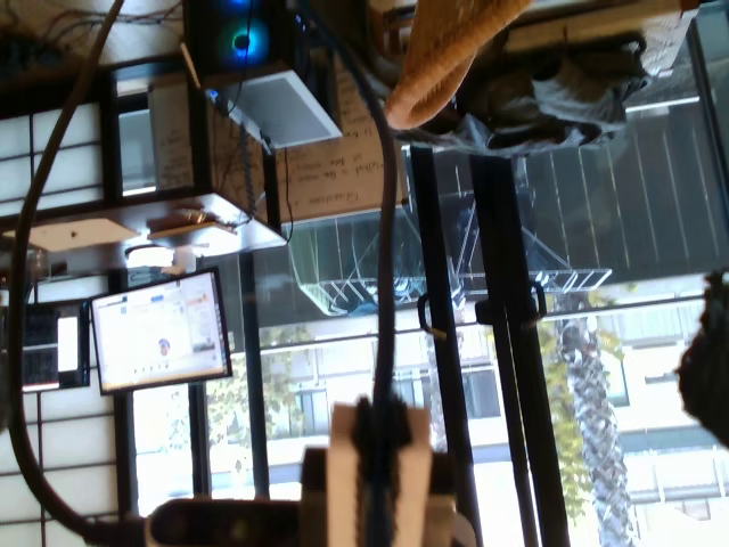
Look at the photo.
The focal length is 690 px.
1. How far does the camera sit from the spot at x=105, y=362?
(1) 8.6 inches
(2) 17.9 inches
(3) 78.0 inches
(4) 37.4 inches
3
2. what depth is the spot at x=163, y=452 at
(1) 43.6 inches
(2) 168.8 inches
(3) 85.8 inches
3
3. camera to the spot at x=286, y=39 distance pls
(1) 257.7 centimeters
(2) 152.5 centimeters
2
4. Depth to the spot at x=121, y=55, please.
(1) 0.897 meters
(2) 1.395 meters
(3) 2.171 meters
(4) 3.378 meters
3
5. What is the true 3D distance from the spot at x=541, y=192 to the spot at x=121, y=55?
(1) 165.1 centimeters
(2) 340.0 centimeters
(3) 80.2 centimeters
1
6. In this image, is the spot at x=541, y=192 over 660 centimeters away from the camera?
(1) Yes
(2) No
2
